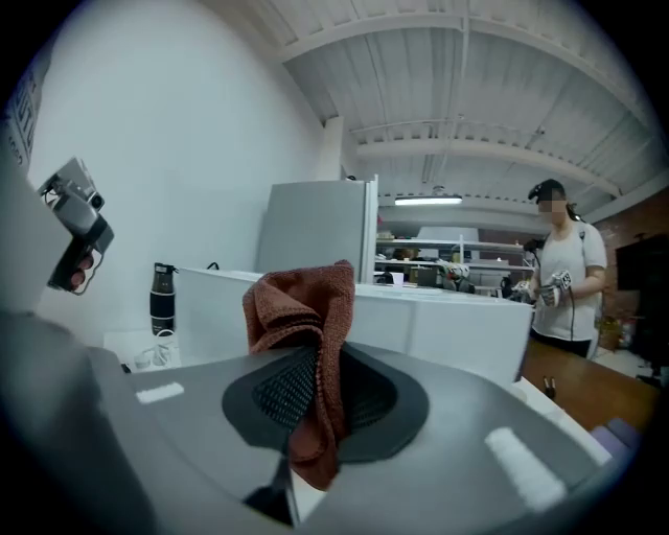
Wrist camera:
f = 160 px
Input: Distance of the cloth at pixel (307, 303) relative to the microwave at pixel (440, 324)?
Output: 9.6cm
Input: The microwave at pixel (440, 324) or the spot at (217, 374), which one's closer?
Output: The spot at (217, 374)
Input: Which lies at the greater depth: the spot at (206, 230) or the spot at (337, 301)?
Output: The spot at (206, 230)
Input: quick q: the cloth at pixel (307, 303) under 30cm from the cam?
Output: Yes
